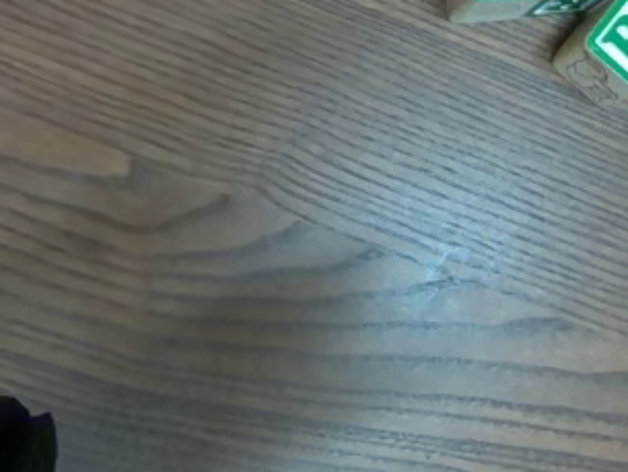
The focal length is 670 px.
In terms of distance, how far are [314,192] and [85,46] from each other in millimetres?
103

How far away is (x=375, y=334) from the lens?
0.866 ft

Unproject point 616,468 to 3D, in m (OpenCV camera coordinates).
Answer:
(0.125, 0.096, 0.270)

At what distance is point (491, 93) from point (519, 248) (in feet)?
0.21

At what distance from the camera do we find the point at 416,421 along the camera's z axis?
10.44 inches

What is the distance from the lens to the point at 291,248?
26.2 centimetres

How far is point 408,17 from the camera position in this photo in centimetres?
26.4

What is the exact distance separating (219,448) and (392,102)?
0.15 metres

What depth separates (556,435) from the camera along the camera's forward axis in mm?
268

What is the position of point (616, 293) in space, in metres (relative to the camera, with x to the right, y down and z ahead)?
(0.126, 0.024, 0.270)

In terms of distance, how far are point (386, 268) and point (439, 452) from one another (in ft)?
0.25

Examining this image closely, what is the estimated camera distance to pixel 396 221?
264 millimetres

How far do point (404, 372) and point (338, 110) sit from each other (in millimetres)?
106

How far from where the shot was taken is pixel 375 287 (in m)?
0.26

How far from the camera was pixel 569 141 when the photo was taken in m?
0.27

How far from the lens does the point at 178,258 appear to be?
260 mm

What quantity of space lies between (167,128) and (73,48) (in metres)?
0.05

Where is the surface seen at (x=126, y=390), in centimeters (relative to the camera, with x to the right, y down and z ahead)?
(-7.0, 5.8, 25.9)
